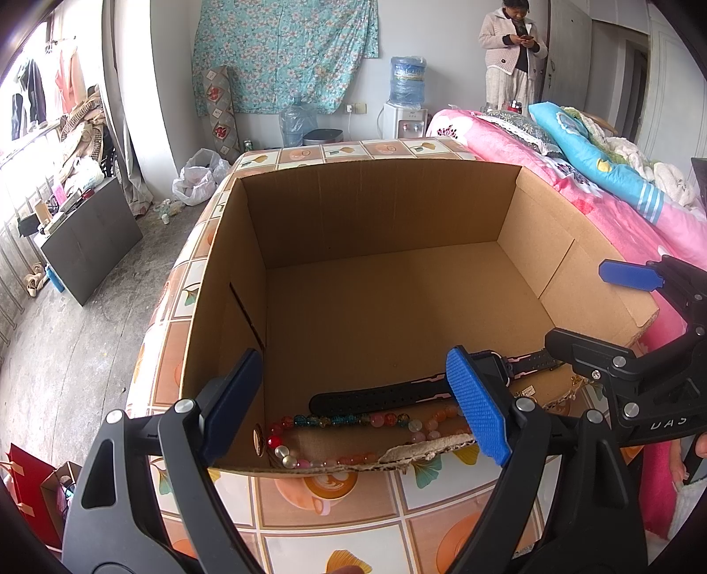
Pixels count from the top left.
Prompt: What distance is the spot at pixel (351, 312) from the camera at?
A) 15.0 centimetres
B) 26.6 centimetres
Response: B) 26.6 centimetres

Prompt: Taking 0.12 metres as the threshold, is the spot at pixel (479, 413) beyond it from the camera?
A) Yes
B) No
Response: B) No

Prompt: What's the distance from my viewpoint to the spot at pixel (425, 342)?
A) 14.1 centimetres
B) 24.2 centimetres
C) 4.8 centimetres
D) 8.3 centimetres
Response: B) 24.2 centimetres

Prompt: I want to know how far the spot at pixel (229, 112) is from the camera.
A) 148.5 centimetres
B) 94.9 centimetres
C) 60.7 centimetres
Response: A) 148.5 centimetres

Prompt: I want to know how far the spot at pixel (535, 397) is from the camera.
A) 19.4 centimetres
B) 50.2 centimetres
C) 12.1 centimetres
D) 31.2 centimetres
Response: A) 19.4 centimetres

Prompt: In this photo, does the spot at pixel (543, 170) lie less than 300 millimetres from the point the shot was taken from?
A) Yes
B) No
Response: B) No

